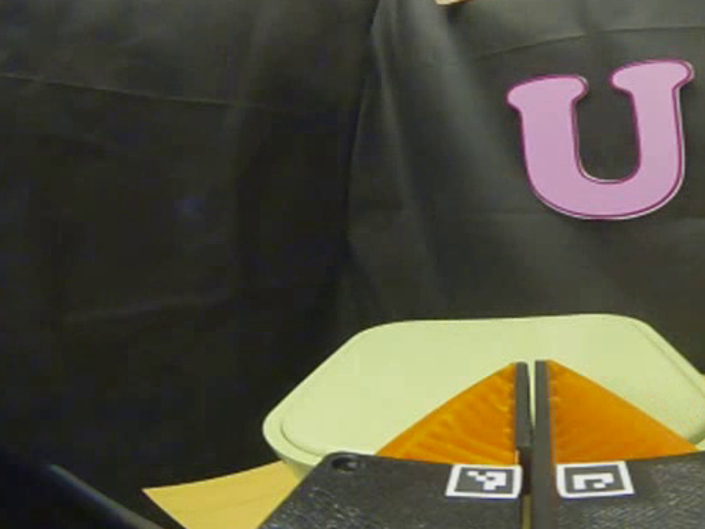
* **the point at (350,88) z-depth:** 82.0 cm
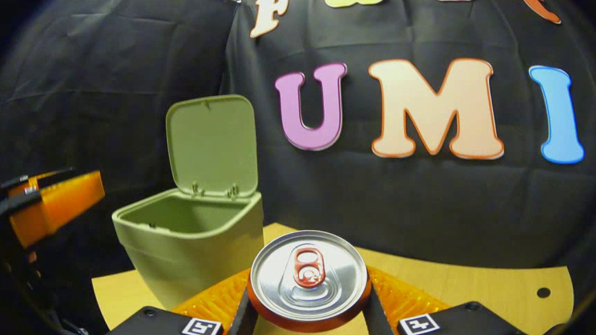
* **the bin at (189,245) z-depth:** 17.6 cm
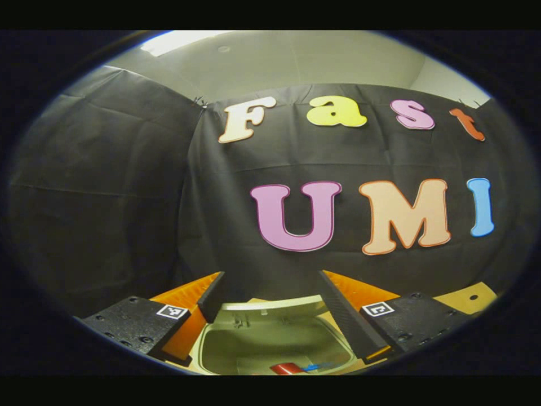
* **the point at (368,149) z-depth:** 52.4 cm
